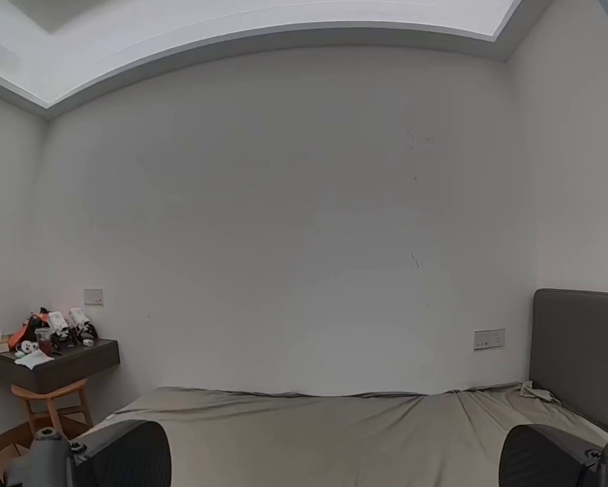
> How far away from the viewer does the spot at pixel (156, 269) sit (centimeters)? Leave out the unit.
146.8
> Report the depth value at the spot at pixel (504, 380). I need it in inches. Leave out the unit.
46.9
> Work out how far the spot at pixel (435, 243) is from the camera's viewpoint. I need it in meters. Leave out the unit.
1.310
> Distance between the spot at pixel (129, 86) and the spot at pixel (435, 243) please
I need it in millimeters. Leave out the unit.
2080
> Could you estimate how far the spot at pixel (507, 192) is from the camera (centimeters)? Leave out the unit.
128.6
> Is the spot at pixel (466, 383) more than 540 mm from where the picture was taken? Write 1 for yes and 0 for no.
1
